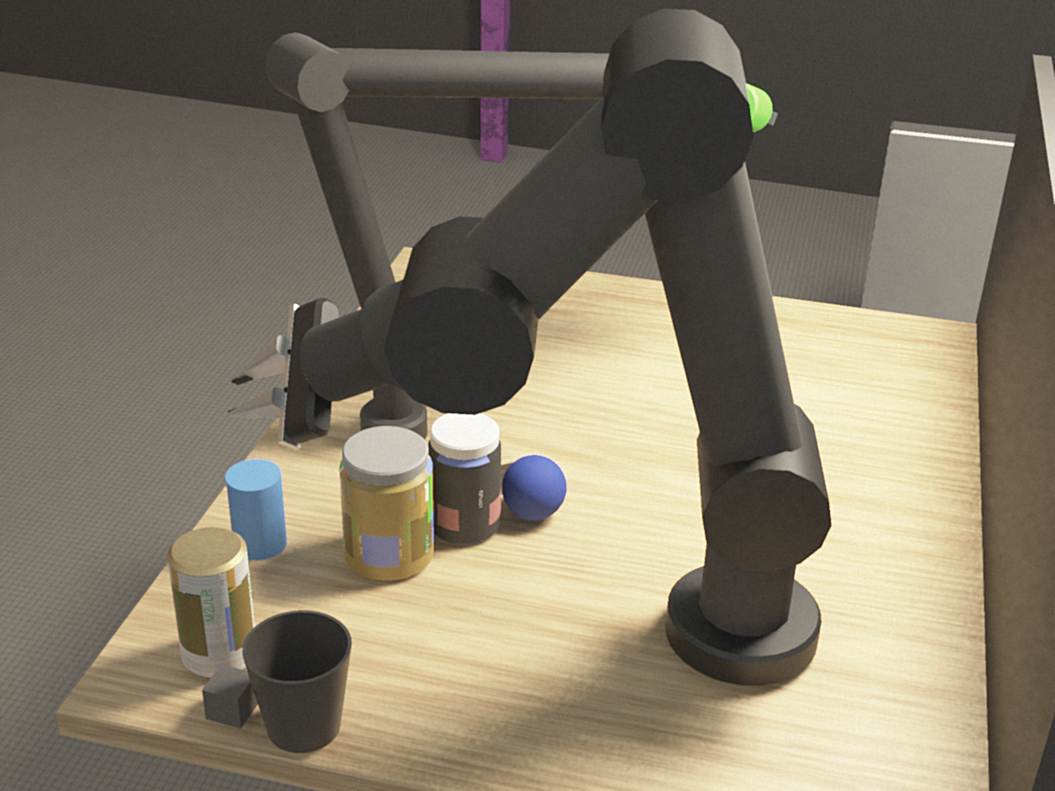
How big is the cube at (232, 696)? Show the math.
Real span: about 4.9 cm
Edge pixels: (203, 688), (257, 703)
Span in the image = sqrt((257 - 203)^2 + (703 - 688)^2) = 56 px
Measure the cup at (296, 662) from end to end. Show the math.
Real span: about 11.6 cm
Edge pixels: (296, 610), (296, 752)
Span in the image = 752 - 610 = 142 px
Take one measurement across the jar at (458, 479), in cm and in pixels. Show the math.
Real span: about 6.6 cm
Edge pixels: (432, 479), (500, 479)
Span in the image = 500 - 432 = 68 px
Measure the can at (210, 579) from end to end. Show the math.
Real span: about 12.0 cm
Edge pixels: (203, 527), (222, 664)
Span in the image = sqrt((222 - 203)^2 + (664 - 527)^2) = 138 px
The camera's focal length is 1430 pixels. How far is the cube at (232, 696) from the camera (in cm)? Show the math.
Distance = focal length * real span / span in the image = 1430 * 4.9 / 56 = 125.1 cm
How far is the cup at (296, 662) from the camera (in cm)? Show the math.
Distance = focal length * real span / span in the image = 1430 * 11.6 / 142 = 116.8 cm
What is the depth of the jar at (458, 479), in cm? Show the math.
Distance = focal length * real span / span in the image = 1430 * 6.6 / 68 = 138.8 cm
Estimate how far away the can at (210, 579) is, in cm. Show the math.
Distance = focal length * real span / span in the image = 1430 * 12.0 / 138 = 124.3 cm
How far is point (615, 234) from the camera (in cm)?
103.9
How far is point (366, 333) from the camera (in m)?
1.07
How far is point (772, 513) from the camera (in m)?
1.17
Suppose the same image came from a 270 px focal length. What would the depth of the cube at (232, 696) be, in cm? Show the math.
Distance = focal length * real span / span in the image = 270 * 4.9 / 56 = 23.6 cm
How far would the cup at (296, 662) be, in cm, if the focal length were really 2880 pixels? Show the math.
Distance = focal length * real span / span in the image = 2880 * 11.6 / 142 = 235.3 cm
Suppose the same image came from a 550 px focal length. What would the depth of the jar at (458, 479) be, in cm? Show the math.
Distance = focal length * real span / span in the image = 550 * 6.6 / 68 = 53.4 cm
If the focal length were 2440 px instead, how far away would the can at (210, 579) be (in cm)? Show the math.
Distance = focal length * real span / span in the image = 2440 * 12.0 / 138 = 212.2 cm
